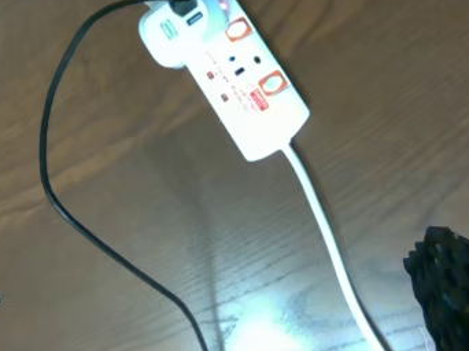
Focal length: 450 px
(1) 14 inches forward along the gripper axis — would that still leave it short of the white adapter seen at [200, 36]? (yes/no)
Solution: No.
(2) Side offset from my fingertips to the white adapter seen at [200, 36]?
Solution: I'd say 1.7 centimeters to the right.
